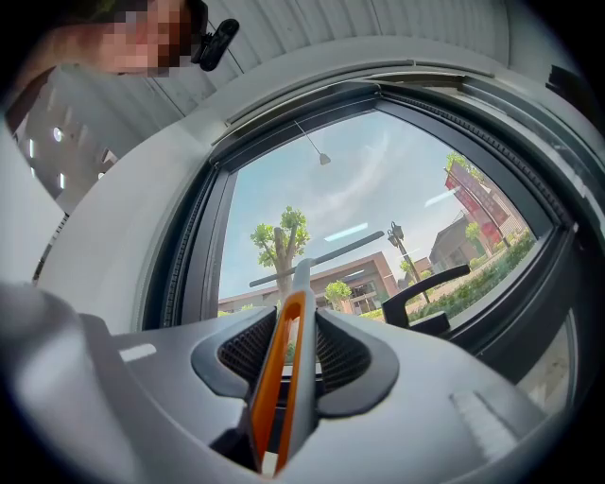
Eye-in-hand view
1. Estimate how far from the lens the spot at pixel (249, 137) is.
Measured from the camera, the spot at pixel (249, 137) is 510 mm away.
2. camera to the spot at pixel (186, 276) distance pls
From the lens, the spot at pixel (186, 276) is about 289 mm away.
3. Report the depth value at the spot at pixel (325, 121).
The image puts the spot at pixel (325, 121) at a depth of 479 mm.
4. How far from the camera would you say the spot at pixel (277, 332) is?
Seen from the camera, the spot at pixel (277, 332) lies at a depth of 90 mm.
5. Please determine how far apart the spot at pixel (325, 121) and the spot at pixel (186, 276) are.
Straight-line distance, the spot at pixel (325, 121) to the spot at pixel (186, 276): 712 mm.
